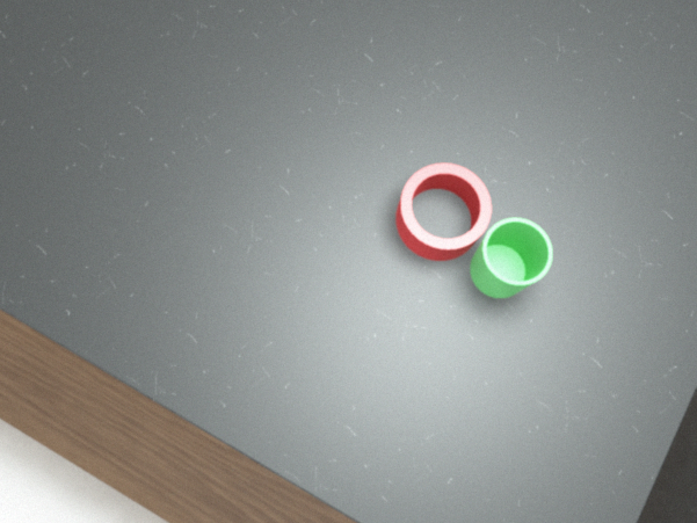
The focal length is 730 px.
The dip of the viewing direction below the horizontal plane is 74°.
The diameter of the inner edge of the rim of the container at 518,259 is 0.06 meters.
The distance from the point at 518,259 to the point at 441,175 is 0.13 meters.
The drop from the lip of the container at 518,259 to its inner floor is 0.07 meters.
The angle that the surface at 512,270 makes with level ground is 0°.
